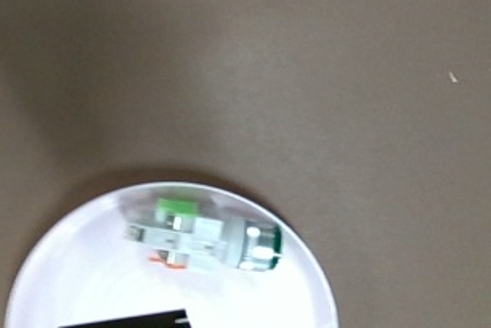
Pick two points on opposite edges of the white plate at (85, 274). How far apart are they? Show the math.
Actual span ≈ 17.6 cm
Edges: (21, 268), (335, 312)
Span in the image = √((335 - 21)² + (312 - 268)²) = 317 px
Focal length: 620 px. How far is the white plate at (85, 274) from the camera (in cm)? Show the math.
Depth = focal length × actual span / span in the image = 620 × 17.6 / 317 = 34.4 cm
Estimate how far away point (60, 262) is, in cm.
34.7
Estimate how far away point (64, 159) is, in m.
0.347
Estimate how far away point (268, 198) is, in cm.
34.9
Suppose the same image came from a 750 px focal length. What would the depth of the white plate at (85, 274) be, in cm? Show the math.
Depth = focal length × actual span / span in the image = 750 × 17.6 / 317 = 41.6 cm
